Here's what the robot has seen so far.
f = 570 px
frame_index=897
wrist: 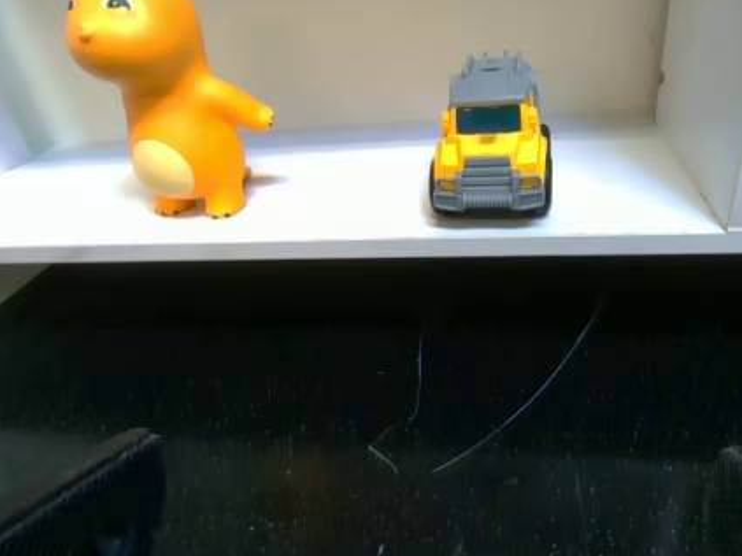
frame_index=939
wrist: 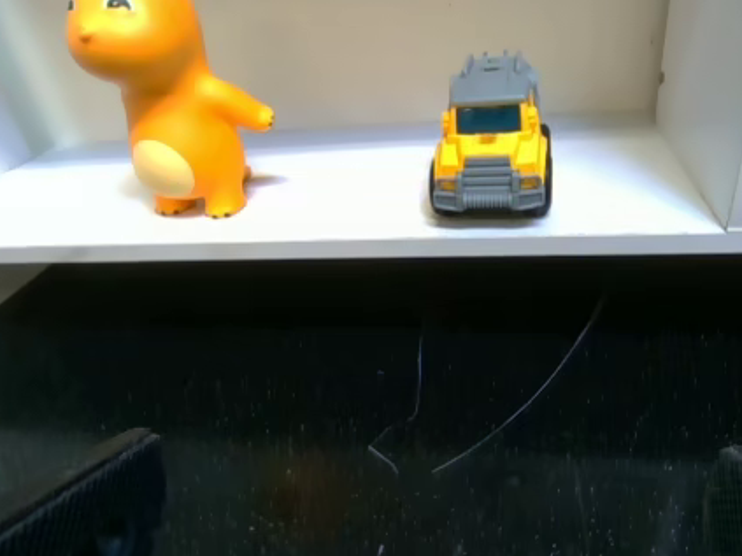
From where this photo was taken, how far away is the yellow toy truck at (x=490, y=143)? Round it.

29 cm

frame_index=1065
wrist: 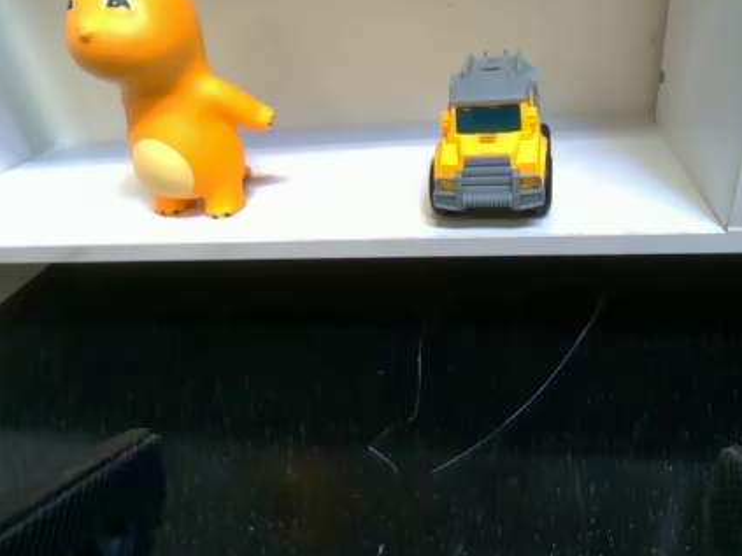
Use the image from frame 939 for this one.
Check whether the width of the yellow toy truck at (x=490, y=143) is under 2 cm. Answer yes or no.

no

